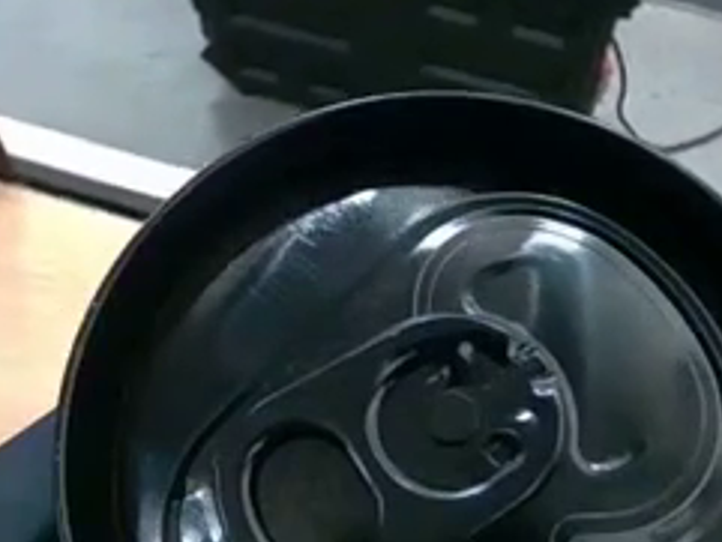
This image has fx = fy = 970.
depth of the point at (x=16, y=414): 0.236 m.
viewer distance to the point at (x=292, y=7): 1.240 m.
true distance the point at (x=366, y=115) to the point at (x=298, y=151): 0.007 m.
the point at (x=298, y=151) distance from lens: 0.081 m.
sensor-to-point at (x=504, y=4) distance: 1.114 m.
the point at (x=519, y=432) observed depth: 0.072 m.
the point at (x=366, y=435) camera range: 0.071 m.
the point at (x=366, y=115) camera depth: 0.081 m.
